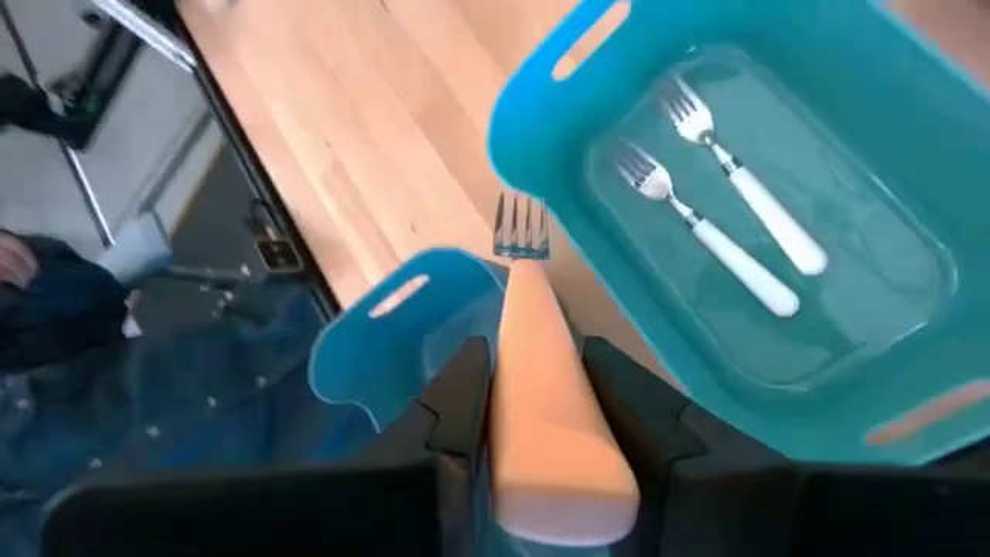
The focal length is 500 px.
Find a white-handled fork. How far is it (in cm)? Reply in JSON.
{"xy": [689, 113], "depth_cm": 36.4}
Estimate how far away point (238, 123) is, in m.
0.635
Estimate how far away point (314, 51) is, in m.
0.562
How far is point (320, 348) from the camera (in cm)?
37.4
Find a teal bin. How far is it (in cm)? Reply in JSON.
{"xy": [851, 381], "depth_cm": 31.5}
